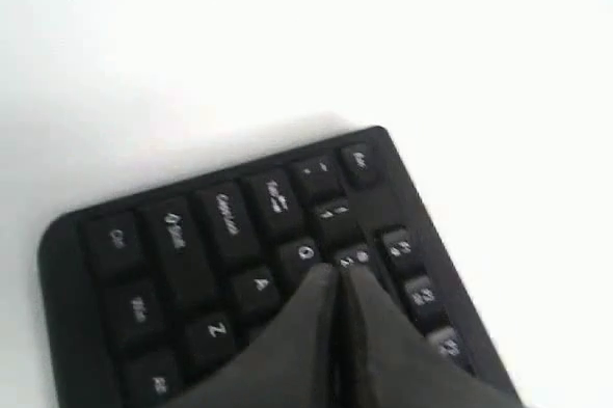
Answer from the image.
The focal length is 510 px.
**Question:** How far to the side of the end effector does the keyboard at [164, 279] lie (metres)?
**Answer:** Just about 0.058 meters to the left.

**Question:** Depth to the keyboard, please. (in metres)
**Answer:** Maybe 0.174 meters.

